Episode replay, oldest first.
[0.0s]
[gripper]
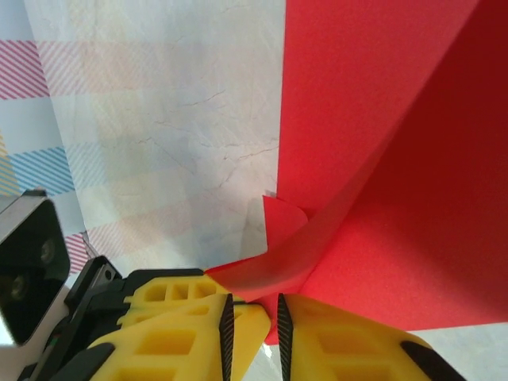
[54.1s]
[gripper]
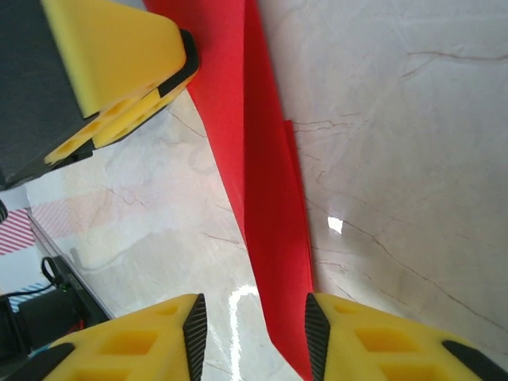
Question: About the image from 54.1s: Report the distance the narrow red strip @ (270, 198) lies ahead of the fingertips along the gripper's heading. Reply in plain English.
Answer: Estimated 0.030 m.

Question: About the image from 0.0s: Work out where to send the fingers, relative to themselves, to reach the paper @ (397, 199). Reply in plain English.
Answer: Roughly 0.044 m to the right, 0.027 m up and 0.018 m forward.

